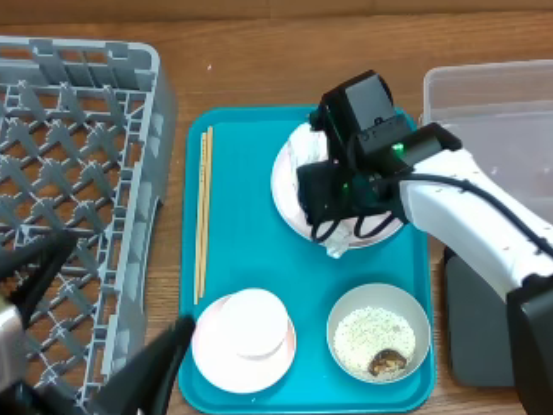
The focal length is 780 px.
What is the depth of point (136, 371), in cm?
39.2
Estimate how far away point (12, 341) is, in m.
0.476
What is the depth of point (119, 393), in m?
0.381
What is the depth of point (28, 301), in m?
0.468
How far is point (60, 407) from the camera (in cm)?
43.0
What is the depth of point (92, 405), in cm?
37.5
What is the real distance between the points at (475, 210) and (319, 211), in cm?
26.7
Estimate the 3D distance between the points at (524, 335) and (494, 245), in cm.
7.8
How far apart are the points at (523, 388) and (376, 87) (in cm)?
31.7
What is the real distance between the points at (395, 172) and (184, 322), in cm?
30.0
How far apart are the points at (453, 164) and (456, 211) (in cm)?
5.9
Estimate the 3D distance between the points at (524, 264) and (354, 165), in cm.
29.4
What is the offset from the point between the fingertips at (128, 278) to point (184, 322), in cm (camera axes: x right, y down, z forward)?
3.6, 2.4, -2.9
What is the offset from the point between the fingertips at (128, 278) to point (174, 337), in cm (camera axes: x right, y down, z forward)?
3.1, 3.2, -3.3
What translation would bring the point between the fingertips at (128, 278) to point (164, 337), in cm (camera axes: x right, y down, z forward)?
2.7, 3.2, -3.9
